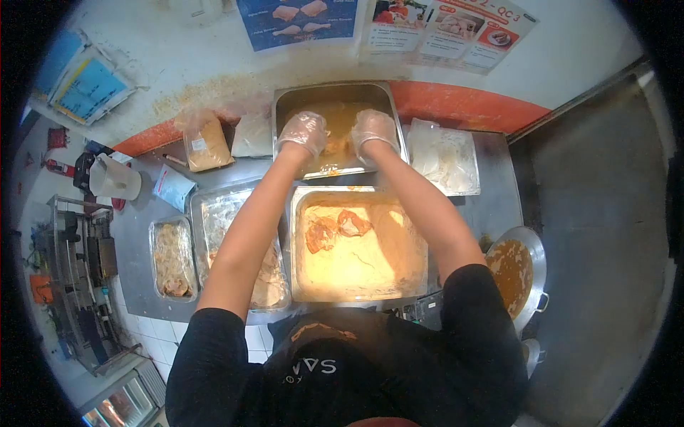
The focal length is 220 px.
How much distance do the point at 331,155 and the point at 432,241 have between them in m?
0.34

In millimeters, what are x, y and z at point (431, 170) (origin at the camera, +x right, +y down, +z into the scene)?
(333, -148, 821)

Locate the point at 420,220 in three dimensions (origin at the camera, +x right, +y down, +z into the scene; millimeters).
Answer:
(126, 22, 367)

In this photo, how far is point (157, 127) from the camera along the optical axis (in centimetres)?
47.5

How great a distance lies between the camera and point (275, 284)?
59.2cm

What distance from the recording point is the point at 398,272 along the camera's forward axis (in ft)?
1.94

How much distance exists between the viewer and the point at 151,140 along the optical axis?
52.1cm

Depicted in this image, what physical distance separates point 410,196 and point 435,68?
1.328ft

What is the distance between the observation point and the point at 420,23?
1.045ft

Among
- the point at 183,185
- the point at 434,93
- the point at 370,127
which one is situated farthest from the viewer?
the point at 434,93

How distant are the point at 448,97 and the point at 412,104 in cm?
14.3

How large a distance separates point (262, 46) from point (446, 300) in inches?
23.43

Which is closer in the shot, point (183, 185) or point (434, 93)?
point (183, 185)

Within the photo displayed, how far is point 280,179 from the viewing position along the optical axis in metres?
0.39

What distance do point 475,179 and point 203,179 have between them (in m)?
0.99

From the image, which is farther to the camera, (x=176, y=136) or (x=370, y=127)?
(x=176, y=136)

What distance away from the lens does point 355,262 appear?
600 millimetres

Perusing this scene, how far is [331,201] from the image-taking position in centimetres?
59.0

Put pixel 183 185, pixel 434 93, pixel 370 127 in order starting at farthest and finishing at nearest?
pixel 434 93 → pixel 183 185 → pixel 370 127

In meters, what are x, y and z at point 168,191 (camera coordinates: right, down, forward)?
(-0.577, -0.054, 0.532)

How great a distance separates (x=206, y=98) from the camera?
0.45m

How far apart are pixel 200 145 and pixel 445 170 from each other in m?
0.91
